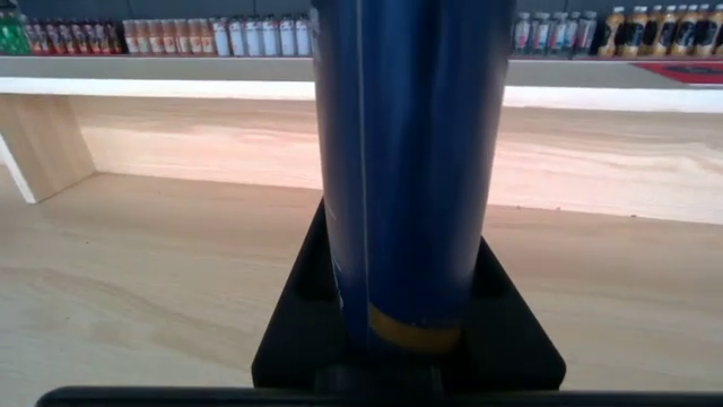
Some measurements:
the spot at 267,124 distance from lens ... 47.2 cm
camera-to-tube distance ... 5.1 cm
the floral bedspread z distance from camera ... Not in this picture
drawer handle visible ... False
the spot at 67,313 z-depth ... 34.1 cm
